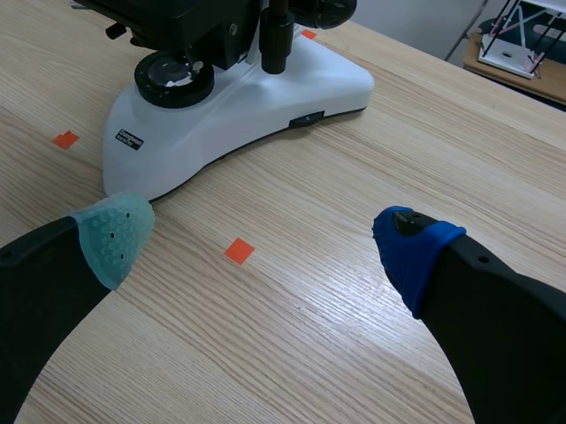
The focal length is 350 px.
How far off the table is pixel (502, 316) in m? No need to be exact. approx. 0.21 m
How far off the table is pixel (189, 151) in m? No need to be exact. approx. 0.05 m
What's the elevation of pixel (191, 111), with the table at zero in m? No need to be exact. approx. 0.07 m
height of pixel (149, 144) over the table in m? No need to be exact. approx. 0.06 m
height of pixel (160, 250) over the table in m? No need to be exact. approx. 0.00 m
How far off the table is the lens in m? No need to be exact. approx. 0.28 m
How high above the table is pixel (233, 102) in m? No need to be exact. approx. 0.06 m
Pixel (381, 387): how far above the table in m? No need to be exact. approx. 0.00 m
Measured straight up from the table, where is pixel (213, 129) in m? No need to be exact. approx. 0.05 m
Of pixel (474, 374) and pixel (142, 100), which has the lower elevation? pixel (142, 100)
